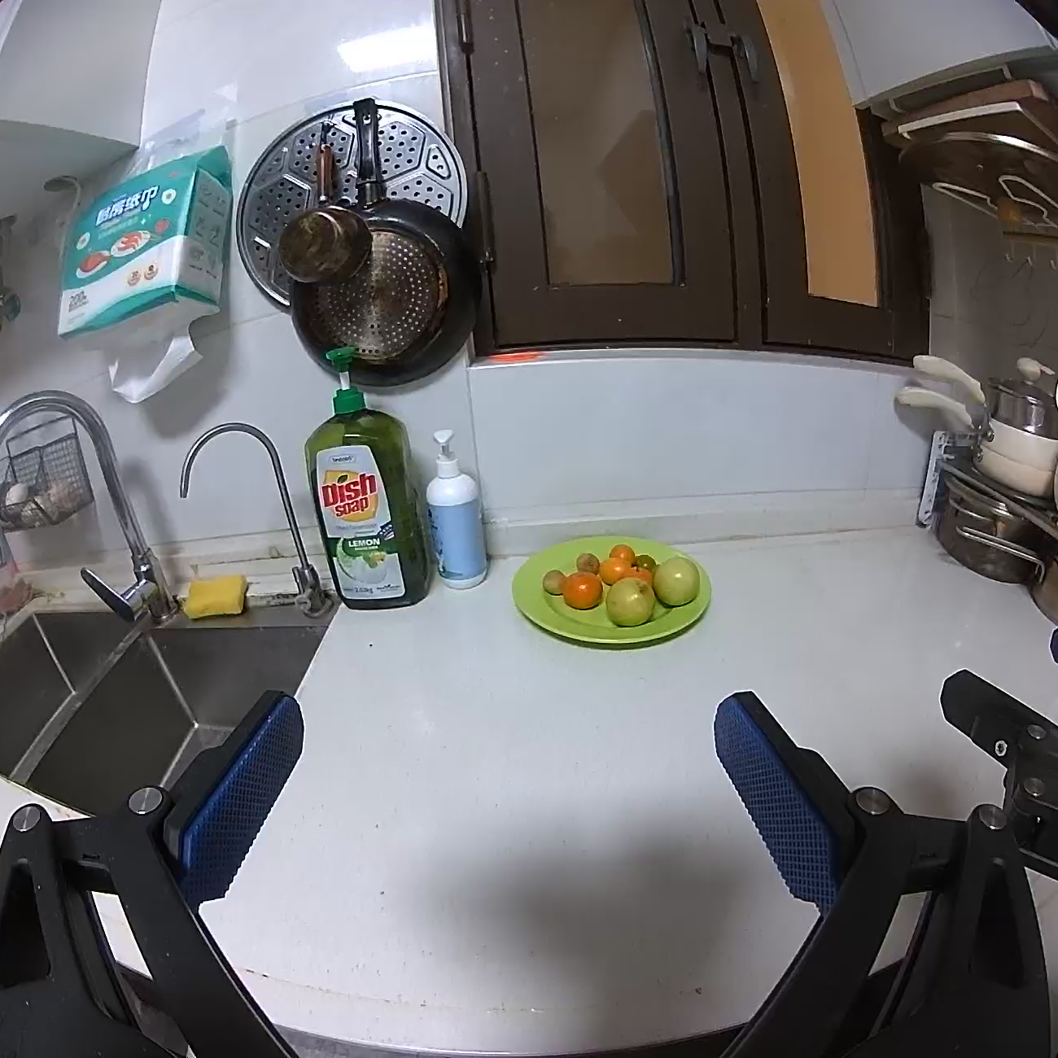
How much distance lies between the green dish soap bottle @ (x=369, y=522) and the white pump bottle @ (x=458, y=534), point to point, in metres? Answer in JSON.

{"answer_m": 0.10}

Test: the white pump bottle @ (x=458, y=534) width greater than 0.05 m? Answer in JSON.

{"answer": true}

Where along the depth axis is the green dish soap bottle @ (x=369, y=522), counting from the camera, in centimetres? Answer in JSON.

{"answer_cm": 52}

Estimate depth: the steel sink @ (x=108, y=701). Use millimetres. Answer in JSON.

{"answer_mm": 499}

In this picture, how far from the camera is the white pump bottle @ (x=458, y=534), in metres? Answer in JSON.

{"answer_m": 0.57}

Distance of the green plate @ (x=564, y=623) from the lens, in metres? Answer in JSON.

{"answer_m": 0.50}

